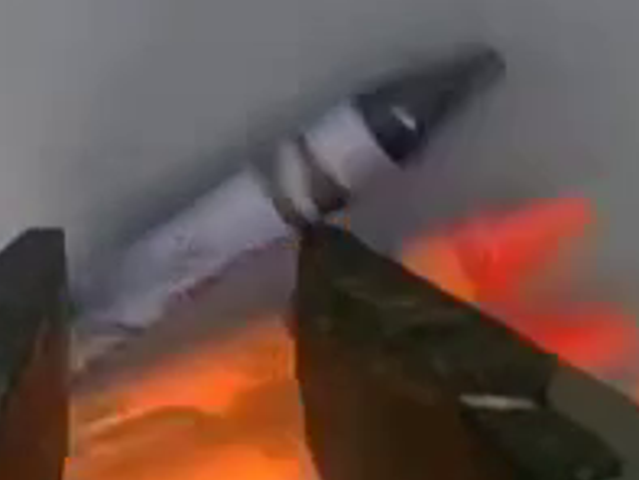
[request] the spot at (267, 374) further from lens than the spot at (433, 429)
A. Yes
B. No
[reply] A.
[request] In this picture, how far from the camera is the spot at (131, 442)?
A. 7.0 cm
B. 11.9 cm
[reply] B.
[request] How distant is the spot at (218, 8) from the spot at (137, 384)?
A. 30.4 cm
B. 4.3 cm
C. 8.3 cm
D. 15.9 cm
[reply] B.
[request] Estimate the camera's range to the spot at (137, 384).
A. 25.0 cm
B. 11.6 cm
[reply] B.
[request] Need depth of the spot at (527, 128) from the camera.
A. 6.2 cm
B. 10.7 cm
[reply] B.
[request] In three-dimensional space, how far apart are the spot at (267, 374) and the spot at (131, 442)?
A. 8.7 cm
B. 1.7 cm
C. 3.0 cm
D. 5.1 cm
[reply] B.
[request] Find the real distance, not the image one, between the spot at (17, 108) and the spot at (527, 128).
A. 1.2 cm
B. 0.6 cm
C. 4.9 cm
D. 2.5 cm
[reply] C.
